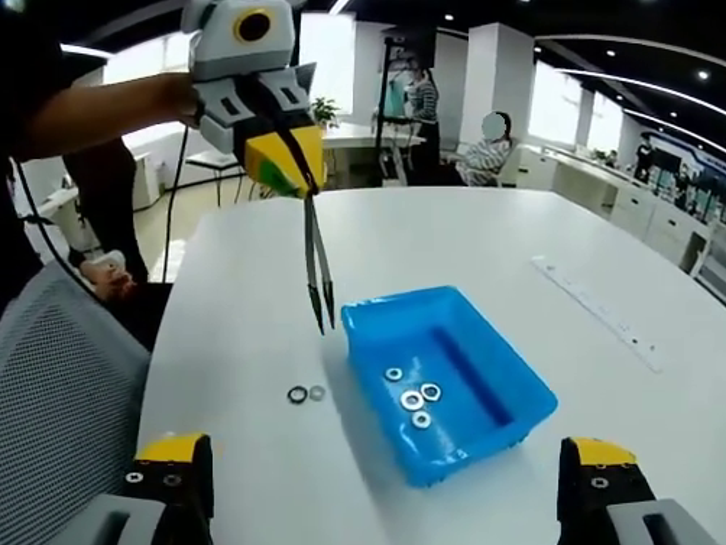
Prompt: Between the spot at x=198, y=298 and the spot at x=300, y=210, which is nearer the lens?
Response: spot at x=198, y=298

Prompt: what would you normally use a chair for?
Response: it's for sitting on.

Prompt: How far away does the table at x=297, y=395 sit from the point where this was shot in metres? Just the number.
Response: 0.249

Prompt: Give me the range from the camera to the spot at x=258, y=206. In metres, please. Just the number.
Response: 0.696

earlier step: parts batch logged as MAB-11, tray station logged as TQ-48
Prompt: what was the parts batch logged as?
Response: MAB-11

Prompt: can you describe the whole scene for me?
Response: a big white table fills most of the view, with a blue plastic tray holding a few small rings and a couple more rings lying beside it. someone on the left is holding a device with long thin tips above the table. behind it is a bright room with windows, desks and a few people.

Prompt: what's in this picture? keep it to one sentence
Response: a hand-held gripper with tweezer-like tips is held over a white table with a blue tray and some small metal rings, in an office-like room.

